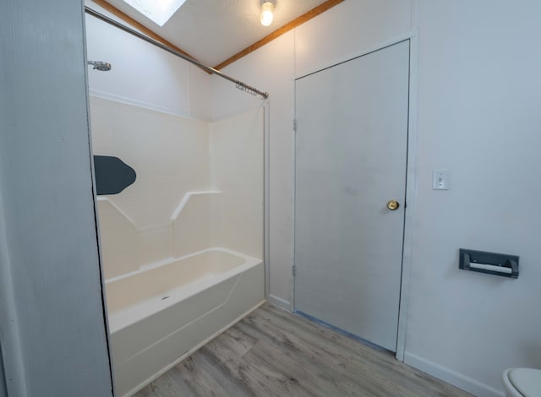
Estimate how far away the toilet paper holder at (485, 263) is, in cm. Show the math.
Endpoints: (458, 259), (519, 267)
True size ≈ 32.2 cm
Size in pixels = √((519 - 458)² + (267 - 259)²) = 62 px
Focal length ≈ 210 px
Depth = focal length × true size / size in pixels = 210 × 32.2 / 62 = 109.1 cm
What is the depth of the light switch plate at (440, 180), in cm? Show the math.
Endpoints: (440, 169), (440, 190)
True size ≈ 12.0 cm
Size in pixels = 190 - 169 = 21 px
Depth = focal length × true size / size in pixels = 210 × 12.0 / 21 = 120.0 cm
